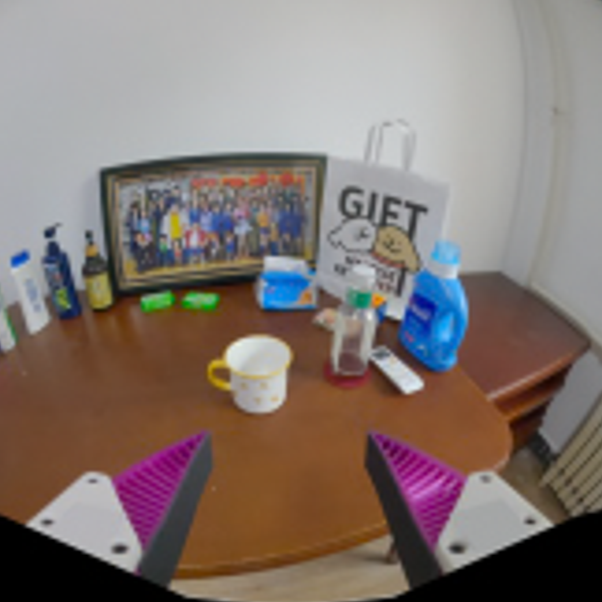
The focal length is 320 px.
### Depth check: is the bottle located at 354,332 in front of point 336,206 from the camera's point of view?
yes

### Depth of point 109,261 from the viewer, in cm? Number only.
72.3

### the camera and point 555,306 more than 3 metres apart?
no

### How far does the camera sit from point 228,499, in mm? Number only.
354

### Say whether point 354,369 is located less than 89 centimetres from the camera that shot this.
yes

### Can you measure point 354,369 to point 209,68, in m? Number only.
0.800

